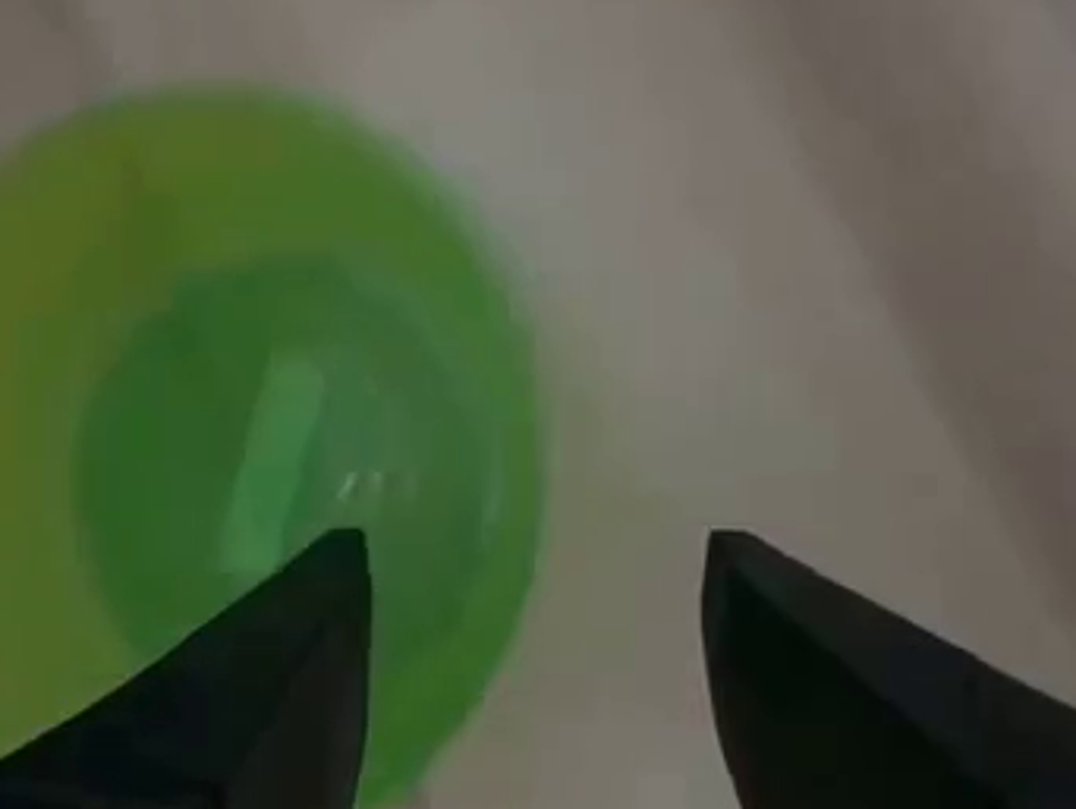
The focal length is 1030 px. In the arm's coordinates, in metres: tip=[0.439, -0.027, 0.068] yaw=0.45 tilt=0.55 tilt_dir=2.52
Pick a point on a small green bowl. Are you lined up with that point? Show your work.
Small green bowl: pixel (199, 448)
Spot straight below the gripper: (613, 540)
Error right in the picture: about -0.079 m
Error up in the picture: about 0.017 m
Picture right, in the arm's axes = (cos(yaw), sin(yaw)) = (cos(0.45), sin(0.45)) = (0.900, 0.435)
Picture up, in the arm's axes = (-sin(yaw), cos(yaw)) = (-0.435, 0.900)
Move = error right * picture right + error up * picture up = -0.079 * (0.900, 0.435) + 0.017 * (-0.435, 0.900) = (-0.078, -0.019) m
Target = tip + move = (0.439, -0.027) + (-0.078, -0.019) = (0.361, -0.046) m
Distance to move = sqrt((-0.078)^2 + (-0.019)^2) = 0.080 m
Lined up (within 0.02 m)? 0.080 >= 0.02, so no
